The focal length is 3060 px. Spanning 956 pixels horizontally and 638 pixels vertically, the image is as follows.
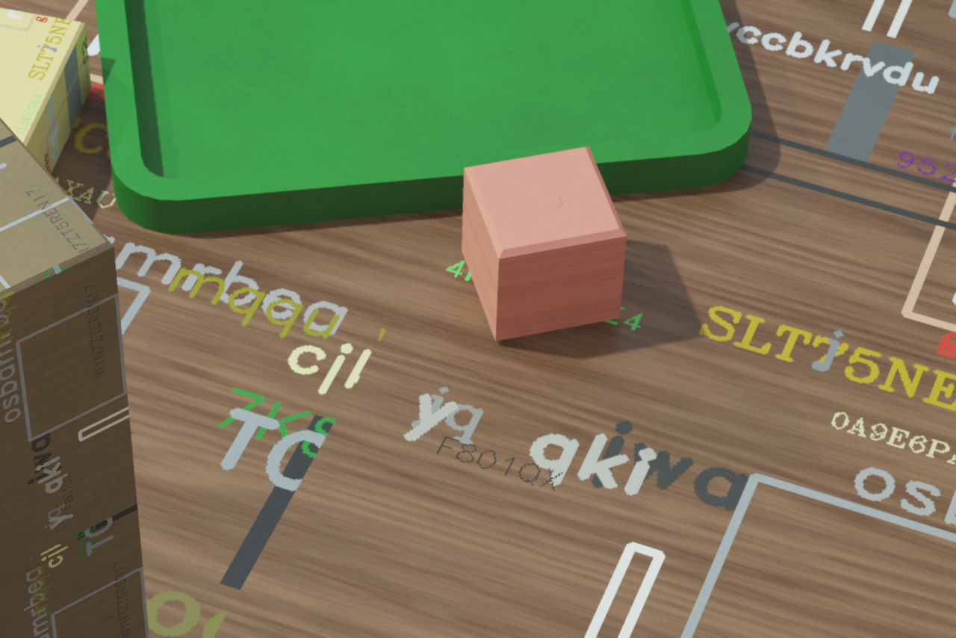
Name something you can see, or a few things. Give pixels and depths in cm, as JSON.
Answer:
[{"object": "block", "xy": [543, 243], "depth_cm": 67.4}]

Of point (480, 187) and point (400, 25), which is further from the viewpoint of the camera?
point (400, 25)

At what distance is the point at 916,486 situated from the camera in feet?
2.191

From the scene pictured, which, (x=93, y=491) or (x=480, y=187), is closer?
(x=93, y=491)

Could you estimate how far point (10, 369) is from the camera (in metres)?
0.464

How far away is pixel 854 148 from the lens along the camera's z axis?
740mm

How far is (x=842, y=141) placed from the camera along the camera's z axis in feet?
2.432

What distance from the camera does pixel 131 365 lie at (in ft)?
2.251

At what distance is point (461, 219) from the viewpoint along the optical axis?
0.720m

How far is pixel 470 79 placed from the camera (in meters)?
0.749

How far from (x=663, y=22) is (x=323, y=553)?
186 millimetres

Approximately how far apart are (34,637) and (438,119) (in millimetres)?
257

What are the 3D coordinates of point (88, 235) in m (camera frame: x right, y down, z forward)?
(-0.059, -0.013, 0.461)

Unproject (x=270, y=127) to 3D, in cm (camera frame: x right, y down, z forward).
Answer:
(-5.0, -4.6, 73.5)

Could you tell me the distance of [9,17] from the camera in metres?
0.731

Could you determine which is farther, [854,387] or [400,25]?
[400,25]

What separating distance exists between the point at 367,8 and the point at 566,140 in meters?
0.067

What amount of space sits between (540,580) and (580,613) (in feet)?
0.040
